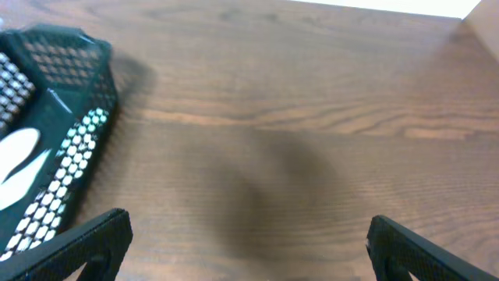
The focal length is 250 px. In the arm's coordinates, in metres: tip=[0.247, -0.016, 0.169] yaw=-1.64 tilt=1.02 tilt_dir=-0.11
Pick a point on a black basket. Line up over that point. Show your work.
Black basket: pixel (59, 58)
Where the gripper would land: (232, 279)
Error right in the image ≈ -0.220 m
Error up in the image ≈ 0.221 m
Image right, in the arm's axes = (cos(yaw), sin(yaw)) = (cos(-1.64), sin(-1.64)) = (-0.069, -0.998)
Image up, in the arm's axes = (-sin(yaw), cos(yaw)) = (0.998, -0.069)
Move = error right × image right + error up × image up = -0.220 × (-0.069, -0.998) + 0.221 × (0.998, -0.069) = (0.236, 0.204) m
Target = tip + move = (0.247, -0.016) + (0.236, 0.204) = (0.483, 0.188) m
Length of the move = √(0.236² + 0.204²) = 0.312 m
Lined up to begin with (within 0.02 m)? 0.312 ≥ 0.02, so no
